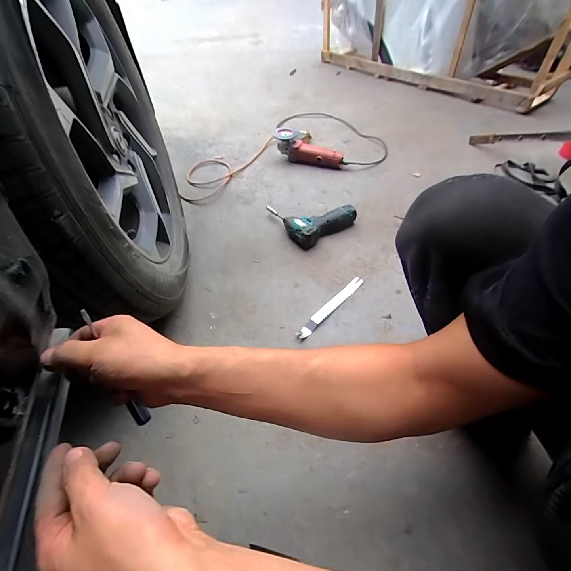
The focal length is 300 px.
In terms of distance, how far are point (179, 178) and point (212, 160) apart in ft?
0.65

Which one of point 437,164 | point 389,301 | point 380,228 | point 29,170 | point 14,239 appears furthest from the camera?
point 437,164

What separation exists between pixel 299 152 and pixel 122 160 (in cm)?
68.8

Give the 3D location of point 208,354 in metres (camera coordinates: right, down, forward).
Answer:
(-0.068, 0.060, 0.259)

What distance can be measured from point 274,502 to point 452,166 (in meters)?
1.29

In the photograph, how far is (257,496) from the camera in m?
0.49

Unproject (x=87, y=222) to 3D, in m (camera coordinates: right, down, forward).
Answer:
(-0.231, -0.074, 0.346)

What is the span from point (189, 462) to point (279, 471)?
0.16m

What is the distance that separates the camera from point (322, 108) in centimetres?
160.4

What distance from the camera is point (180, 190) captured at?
1029mm

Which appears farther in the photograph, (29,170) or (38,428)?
(29,170)

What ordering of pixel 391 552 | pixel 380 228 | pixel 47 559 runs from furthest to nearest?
pixel 380 228, pixel 391 552, pixel 47 559

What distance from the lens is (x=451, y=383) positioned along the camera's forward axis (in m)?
0.25

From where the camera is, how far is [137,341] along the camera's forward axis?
0.818ft

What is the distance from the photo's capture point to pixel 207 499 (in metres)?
0.48

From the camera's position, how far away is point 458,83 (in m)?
1.55

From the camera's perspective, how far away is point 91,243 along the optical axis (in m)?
0.35

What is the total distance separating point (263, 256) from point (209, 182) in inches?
17.50

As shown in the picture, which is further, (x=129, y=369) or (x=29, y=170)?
(x=29, y=170)

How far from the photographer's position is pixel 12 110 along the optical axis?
274 millimetres

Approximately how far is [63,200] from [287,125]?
1.33 metres

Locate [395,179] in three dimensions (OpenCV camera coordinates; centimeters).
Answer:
(40.3, -38.5, 108.1)

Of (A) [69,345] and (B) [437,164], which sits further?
(B) [437,164]
